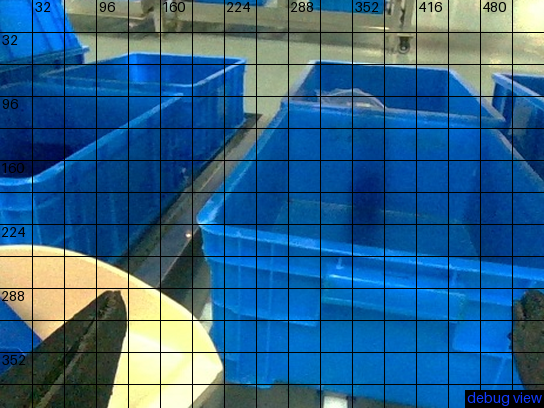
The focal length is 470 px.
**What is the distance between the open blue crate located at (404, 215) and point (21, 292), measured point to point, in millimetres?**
roughly 608 millimetres

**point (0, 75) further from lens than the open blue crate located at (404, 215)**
yes

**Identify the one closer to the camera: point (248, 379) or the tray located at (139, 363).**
the tray located at (139, 363)

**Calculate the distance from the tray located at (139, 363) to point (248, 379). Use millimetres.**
roughly 175 millimetres

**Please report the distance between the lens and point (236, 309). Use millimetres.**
roughly 400 millimetres

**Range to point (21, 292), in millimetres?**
roughly 300 millimetres

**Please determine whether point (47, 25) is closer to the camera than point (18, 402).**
no

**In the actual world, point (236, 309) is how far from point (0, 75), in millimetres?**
roughly 838 millimetres

